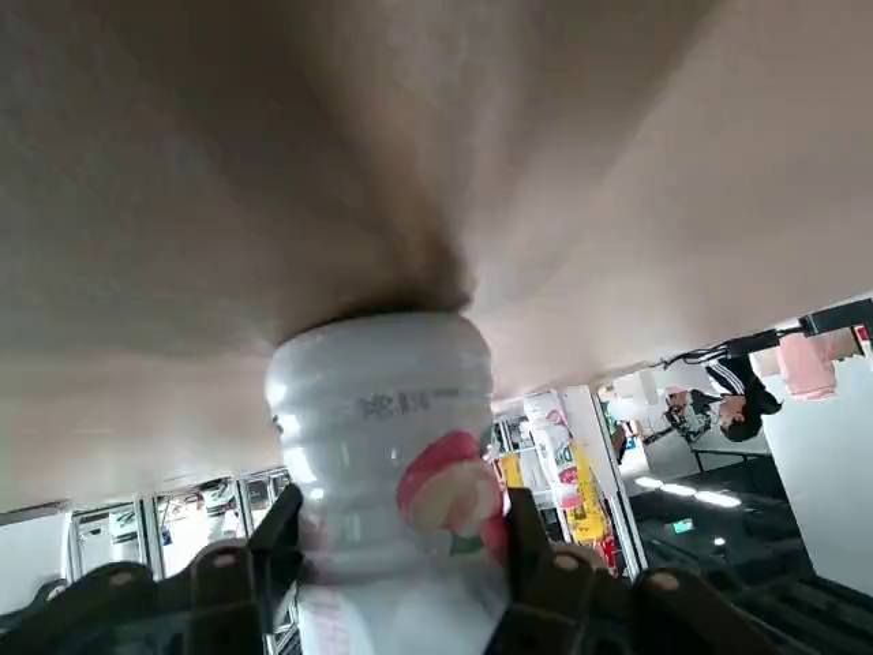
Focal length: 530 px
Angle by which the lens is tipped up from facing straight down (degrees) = 78°
